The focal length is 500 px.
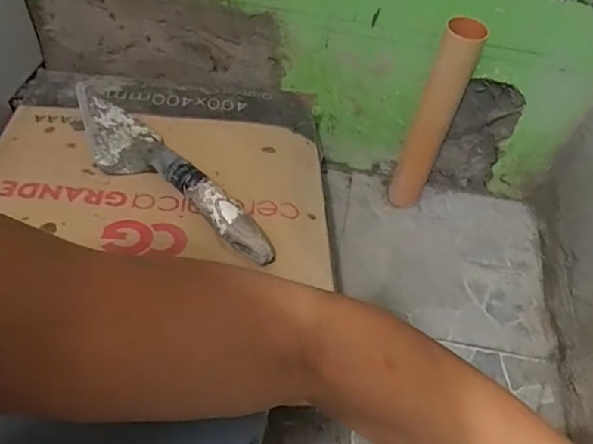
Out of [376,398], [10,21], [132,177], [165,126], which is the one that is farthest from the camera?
[10,21]

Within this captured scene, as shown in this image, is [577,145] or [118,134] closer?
[118,134]

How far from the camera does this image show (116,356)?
23.2 cm

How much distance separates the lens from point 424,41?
2.501 feet

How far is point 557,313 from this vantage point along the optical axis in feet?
2.56

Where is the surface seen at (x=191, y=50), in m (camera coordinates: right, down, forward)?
(-0.177, -0.290, 0.836)

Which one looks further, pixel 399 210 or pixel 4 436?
pixel 399 210

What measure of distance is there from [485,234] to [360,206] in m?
0.23

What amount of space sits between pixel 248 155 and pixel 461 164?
18.54 inches

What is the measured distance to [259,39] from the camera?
31.45 inches

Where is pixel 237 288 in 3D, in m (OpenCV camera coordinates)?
(-0.032, 0.037, 0.275)

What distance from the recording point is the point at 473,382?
0.972 ft

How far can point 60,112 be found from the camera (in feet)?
2.09

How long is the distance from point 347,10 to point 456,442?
0.64 meters

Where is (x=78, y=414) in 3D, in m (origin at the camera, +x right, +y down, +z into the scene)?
(-0.101, 0.090, 0.230)

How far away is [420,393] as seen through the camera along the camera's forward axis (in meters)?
0.28

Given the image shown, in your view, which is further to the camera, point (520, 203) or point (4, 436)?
point (520, 203)

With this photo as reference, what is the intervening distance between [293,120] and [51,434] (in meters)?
0.52

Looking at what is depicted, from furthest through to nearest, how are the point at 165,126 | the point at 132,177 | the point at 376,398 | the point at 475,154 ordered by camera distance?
the point at 475,154
the point at 165,126
the point at 132,177
the point at 376,398

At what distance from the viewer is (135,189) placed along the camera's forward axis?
1.885ft

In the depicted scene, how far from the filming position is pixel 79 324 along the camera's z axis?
22.0 cm

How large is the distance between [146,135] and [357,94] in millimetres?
390

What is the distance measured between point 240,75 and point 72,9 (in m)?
0.29
